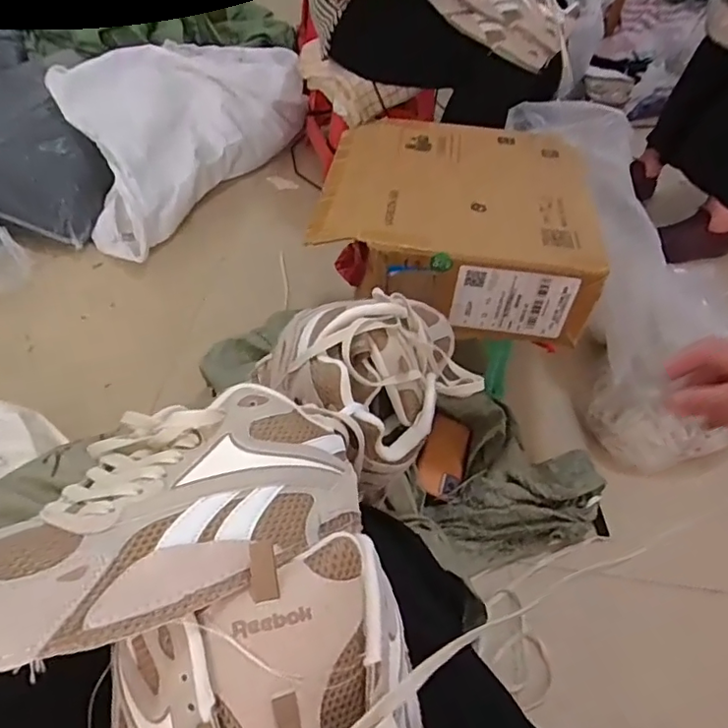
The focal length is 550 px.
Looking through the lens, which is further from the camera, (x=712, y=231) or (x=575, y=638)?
(x=712, y=231)

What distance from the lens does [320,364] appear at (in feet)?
1.290

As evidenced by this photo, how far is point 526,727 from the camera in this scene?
1.216ft

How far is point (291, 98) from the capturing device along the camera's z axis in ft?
4.846

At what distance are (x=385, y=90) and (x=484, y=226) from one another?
697mm

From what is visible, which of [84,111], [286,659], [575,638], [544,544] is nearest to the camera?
[286,659]

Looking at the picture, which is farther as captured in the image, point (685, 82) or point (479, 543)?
point (685, 82)

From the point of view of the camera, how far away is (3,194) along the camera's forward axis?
116.1 cm

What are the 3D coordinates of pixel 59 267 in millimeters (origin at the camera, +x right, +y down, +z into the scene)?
(-627, -200, 1136)

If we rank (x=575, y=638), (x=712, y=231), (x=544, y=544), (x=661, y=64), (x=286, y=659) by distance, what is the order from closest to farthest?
(x=286, y=659) → (x=544, y=544) → (x=575, y=638) → (x=712, y=231) → (x=661, y=64)

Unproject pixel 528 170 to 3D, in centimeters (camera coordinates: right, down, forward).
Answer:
(25.6, -30.1, 85.8)

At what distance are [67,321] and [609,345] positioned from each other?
38.95 inches

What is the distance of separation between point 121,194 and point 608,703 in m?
1.354

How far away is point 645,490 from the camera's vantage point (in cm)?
90.4

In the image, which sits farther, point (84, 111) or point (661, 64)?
point (661, 64)

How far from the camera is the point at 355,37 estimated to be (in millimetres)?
1234

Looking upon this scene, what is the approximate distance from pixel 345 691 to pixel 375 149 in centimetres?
78.4

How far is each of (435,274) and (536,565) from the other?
44.7cm

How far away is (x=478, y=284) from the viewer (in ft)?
2.374

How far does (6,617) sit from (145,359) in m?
0.878

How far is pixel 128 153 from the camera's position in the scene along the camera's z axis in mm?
1198

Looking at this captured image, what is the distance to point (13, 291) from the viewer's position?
3.530ft

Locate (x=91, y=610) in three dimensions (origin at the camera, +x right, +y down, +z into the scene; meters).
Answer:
(-0.109, 0.099, 0.222)
